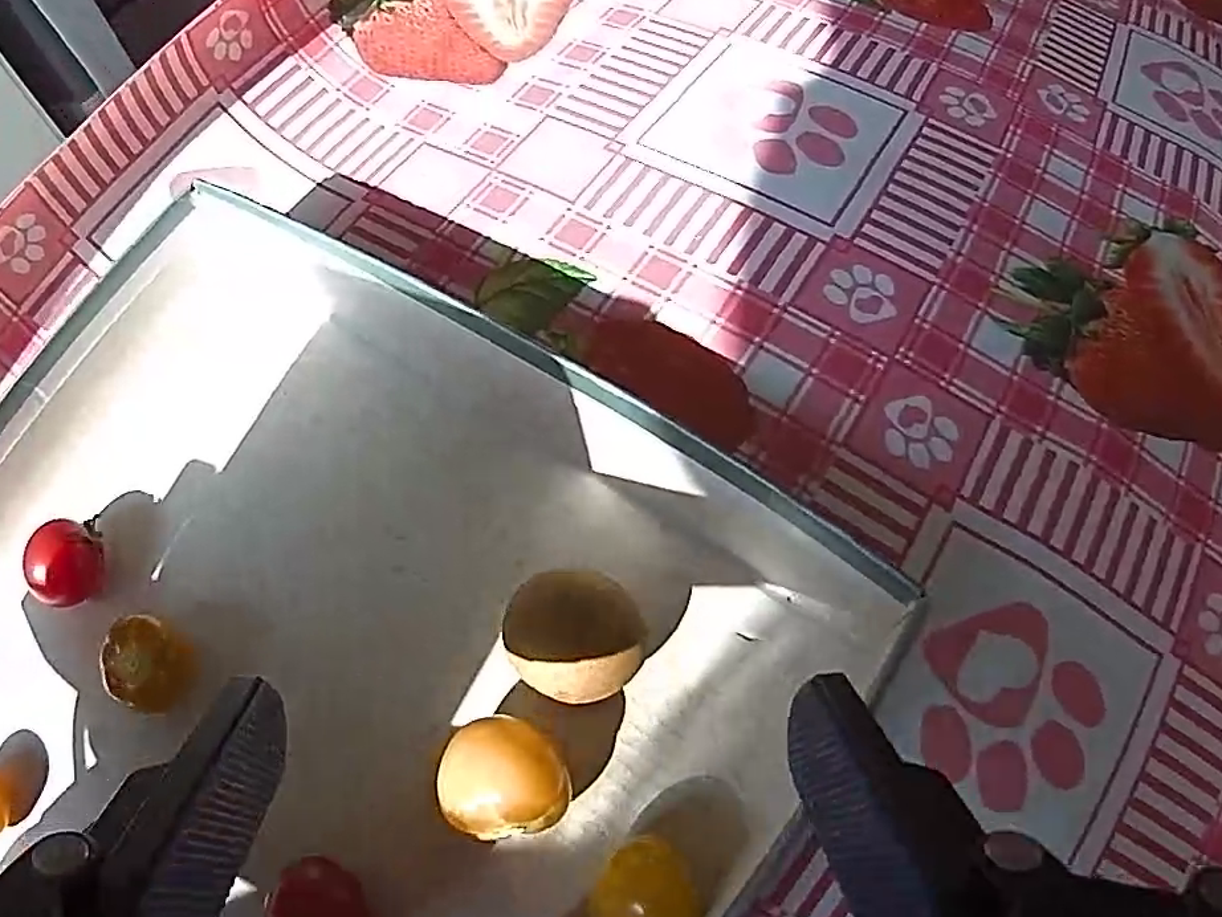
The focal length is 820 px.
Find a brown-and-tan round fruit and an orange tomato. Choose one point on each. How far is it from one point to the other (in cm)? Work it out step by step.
Brown-and-tan round fruit: pixel (571, 636), depth ≈ 15.1 cm
Orange tomato: pixel (502, 775), depth ≈ 14.0 cm
Offset in the image plane ≈ 2.7 cm
Depth offset = 15.1 - 14.0 = 1.1 cm
Straight-line distance = √(offset in the image plane² + depth offset²) = √(2.7² + 1.1²) = 2.9 cm
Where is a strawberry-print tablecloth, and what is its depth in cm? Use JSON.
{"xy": [821, 130], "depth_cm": 22.0}
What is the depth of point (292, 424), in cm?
20.0
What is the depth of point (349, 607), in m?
0.18
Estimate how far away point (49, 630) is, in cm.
18.9
